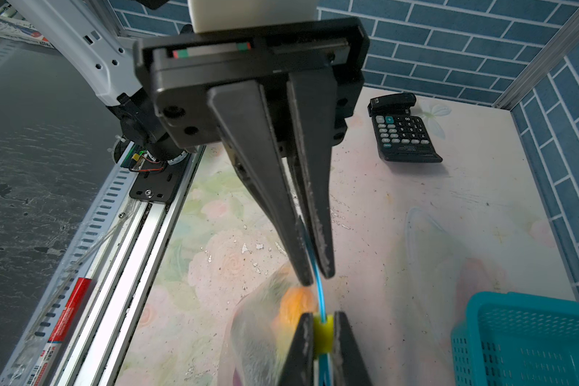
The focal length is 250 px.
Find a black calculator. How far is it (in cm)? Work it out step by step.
Pixel: (405, 144)
Edge pixels: (395, 94), (412, 162)
Size in the image = √((412 − 395)² + (162 − 94)²) = 70 px
Actual size ≈ 15.6 cm
Depth = focal length × actual size / size in the image = 250 × 15.6 / 70 = 55.7 cm
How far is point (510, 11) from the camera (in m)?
0.50
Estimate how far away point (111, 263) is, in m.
0.38
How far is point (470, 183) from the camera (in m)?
0.52
